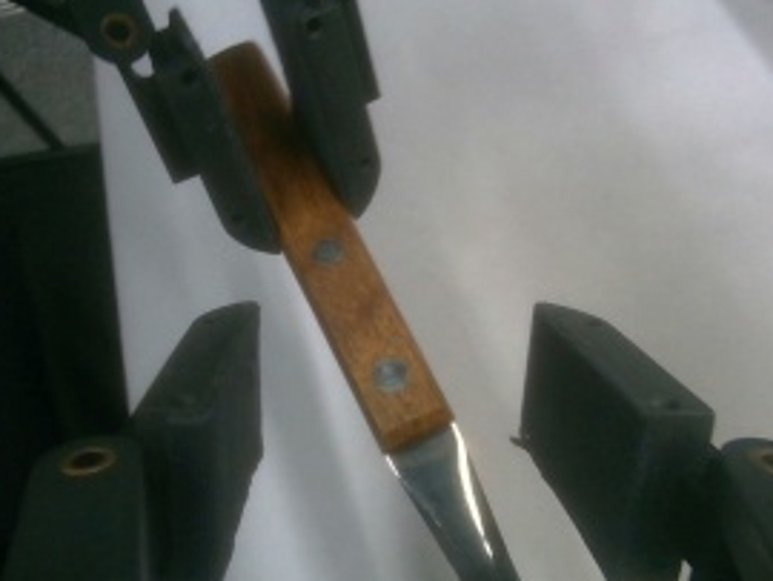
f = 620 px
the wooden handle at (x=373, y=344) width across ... 14 millimetres
